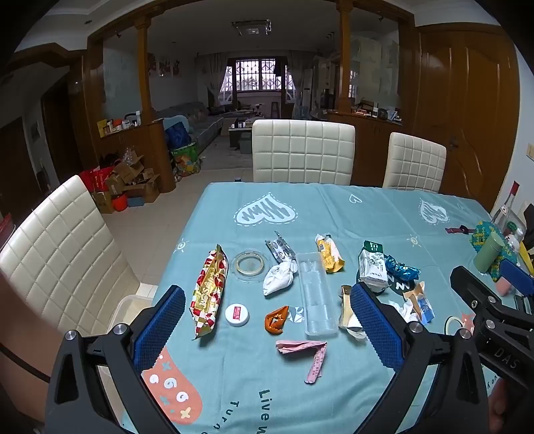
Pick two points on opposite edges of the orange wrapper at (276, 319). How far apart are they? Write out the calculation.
Physical size ≈ 3.3 cm
Edges: (265, 315), (285, 322)
Apparent size = √((285 − 265)² + (322 − 315)²) = 21 px
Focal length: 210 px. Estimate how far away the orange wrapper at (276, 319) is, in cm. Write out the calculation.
Depth = focal length × physical size / apparent size = 210 × 3.3 / 21 = 33.0 cm
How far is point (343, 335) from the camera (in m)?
0.29
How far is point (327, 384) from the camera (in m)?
0.23
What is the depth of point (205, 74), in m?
4.44
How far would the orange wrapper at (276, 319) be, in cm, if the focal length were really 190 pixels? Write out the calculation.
Depth = focal length × physical size / apparent size = 190 × 3.3 / 21 = 29.9 cm
